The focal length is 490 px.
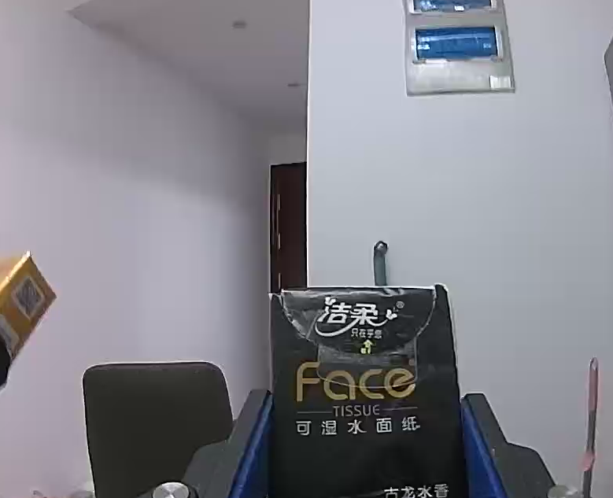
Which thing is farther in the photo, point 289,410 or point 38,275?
point 38,275

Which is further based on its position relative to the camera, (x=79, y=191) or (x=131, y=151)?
(x=131, y=151)

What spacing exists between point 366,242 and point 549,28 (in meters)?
0.90

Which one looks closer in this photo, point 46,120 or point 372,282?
point 372,282

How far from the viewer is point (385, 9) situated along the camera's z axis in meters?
1.44

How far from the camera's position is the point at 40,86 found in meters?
1.88

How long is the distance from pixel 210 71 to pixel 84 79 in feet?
3.28

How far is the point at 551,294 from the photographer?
121.5 centimetres

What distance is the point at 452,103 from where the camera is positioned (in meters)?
1.35

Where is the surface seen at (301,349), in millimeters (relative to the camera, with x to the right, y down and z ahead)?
(-1, 24, 116)

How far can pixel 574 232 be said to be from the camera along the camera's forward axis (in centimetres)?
120.6

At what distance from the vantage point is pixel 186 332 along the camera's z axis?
3058 millimetres

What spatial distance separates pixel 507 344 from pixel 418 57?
2.968 feet

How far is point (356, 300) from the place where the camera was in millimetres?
121

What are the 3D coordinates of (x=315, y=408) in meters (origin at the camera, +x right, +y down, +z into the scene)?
(0.002, 0.037, 0.107)

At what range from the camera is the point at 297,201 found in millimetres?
4351

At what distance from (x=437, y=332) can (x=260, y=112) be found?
3884 millimetres

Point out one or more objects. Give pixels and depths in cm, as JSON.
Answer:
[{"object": "black tissue pack", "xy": [368, 415], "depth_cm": 10.4}, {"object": "dark chair", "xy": [160, 431], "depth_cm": 102.2}]
